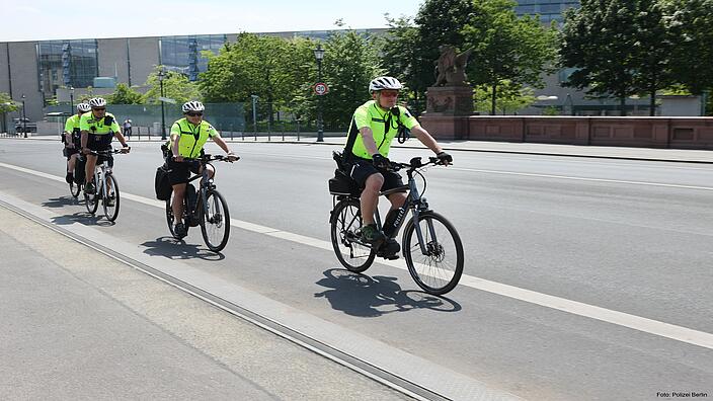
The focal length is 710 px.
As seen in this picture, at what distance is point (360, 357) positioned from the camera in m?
4.66

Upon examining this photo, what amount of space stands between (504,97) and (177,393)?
54787 mm

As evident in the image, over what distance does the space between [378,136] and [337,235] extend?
1.39 m

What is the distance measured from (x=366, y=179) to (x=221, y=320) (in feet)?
6.34

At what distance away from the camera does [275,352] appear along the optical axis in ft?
15.7

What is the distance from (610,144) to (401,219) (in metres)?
25.3

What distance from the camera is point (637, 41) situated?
45.6 meters

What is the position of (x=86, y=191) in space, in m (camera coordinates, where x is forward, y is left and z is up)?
(11.65, 4.45, 0.14)

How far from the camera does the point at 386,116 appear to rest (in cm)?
661

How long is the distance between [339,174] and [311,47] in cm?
5720

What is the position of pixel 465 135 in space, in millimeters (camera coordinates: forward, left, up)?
(36531, -5630, 3378)

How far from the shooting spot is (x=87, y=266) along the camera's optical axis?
760 cm

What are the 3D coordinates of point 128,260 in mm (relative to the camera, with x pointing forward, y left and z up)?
(7938, 2566, -677)

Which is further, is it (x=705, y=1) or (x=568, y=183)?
(x=705, y=1)

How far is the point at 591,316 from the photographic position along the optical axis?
5.50 meters

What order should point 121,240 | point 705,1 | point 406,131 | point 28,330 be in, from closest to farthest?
point 28,330 < point 406,131 < point 121,240 < point 705,1

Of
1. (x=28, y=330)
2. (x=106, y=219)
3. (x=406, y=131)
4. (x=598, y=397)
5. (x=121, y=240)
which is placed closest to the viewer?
(x=598, y=397)

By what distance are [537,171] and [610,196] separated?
18.9 feet

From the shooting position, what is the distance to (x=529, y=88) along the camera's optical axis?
68438mm

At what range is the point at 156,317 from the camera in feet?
18.5

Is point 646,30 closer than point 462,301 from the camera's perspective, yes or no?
No

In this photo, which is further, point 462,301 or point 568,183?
point 568,183

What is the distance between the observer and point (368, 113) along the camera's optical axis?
21.4 ft
